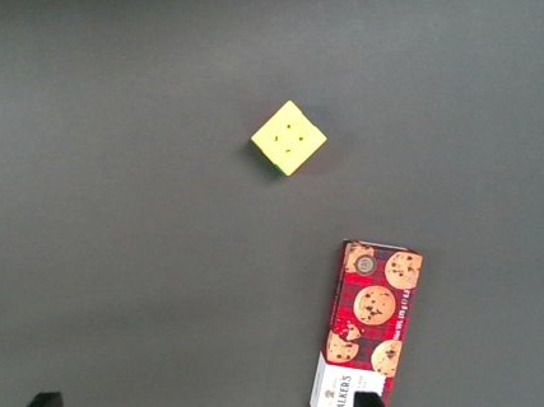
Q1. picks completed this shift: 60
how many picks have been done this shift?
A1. 60 picks

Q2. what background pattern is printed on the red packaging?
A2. dark plaid / tartan

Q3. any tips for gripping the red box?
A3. Hold it lightly by its long sides so the contents don't get crushed.

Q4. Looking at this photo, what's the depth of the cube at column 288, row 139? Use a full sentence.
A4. From the lens, the cube at column 288, row 139 is about 52.1 centimetres away.

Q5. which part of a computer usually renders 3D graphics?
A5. the GPU

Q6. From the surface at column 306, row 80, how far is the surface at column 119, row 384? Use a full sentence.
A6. The surface at column 306, row 80 and the surface at column 119, row 384 sit about 43.5 centimetres from each other.

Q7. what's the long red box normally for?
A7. packaging cookies

